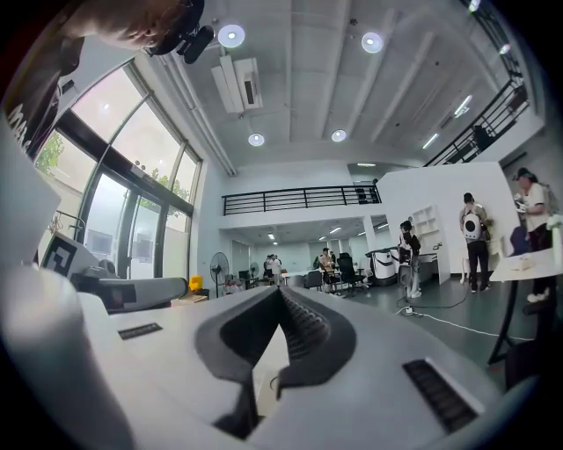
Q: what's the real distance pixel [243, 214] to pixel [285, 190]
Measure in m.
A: Approx. 1.67 m.
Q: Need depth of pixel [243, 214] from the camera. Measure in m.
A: Approx. 4.29 m.
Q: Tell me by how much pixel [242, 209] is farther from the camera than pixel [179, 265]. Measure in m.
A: Approx. 1.92 m.
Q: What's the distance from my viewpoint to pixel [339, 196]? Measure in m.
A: Approx. 4.49 m.
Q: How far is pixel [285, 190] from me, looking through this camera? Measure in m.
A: Approx. 4.55 m.
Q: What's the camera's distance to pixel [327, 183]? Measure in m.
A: Approx. 4.64 m.
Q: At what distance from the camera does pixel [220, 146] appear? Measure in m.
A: Approx. 3.49 m.
